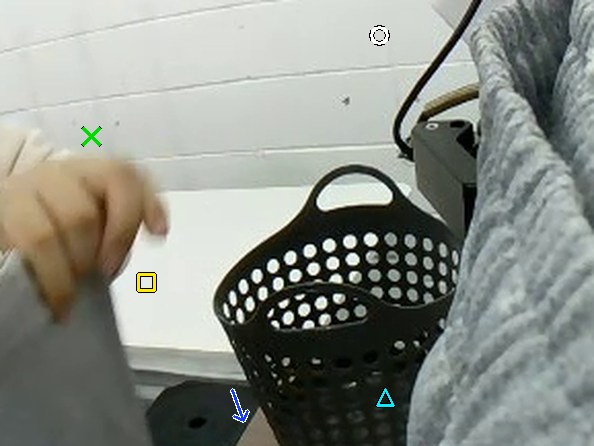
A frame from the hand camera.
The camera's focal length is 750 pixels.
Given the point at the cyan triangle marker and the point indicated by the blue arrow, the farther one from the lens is the point indicated by the blue arrow.
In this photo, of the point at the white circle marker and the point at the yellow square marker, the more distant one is the point at the white circle marker.
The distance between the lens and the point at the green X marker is 210 cm.
